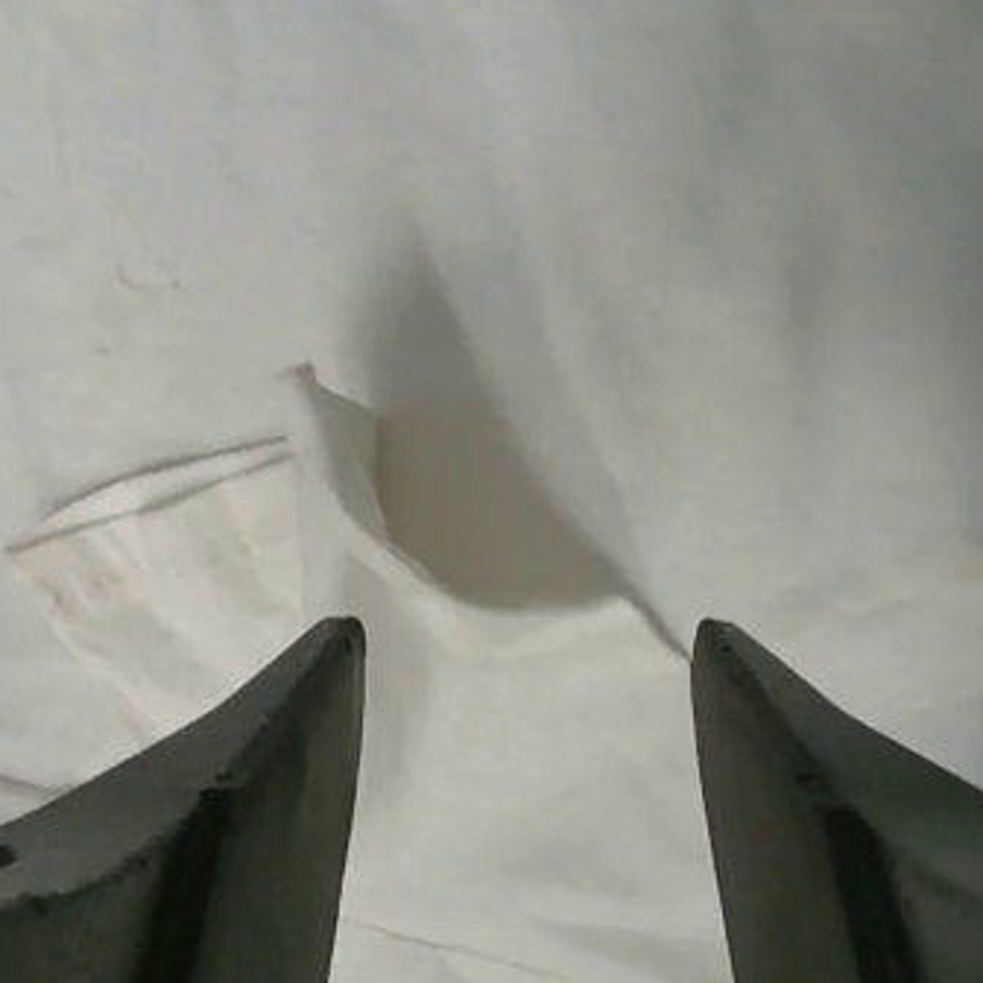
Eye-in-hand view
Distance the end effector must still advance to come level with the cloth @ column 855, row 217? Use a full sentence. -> The axial distance from the jaws to the cloth @ column 855, row 217 is 0.064 meters.
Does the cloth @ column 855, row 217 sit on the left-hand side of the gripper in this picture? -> no
